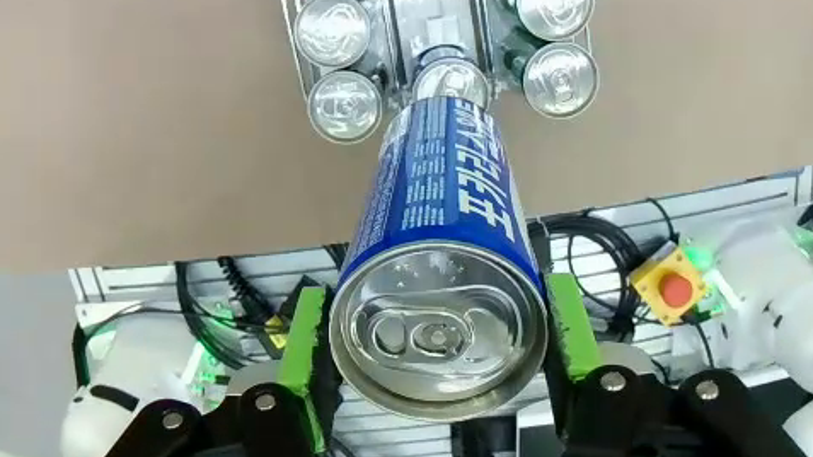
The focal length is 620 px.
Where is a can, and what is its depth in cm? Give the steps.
Location: (333, 28)
Edge pixels: (295, 28), (370, 28)
Size in the image = 370 - 295 = 75 px
Actual size ≈ 5.1 cm
Depth = focal length × actual size / size in the image = 620 × 5.1 / 75 = 42.2 cm
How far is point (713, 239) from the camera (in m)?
0.723
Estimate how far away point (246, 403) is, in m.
0.105
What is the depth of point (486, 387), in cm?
12.9
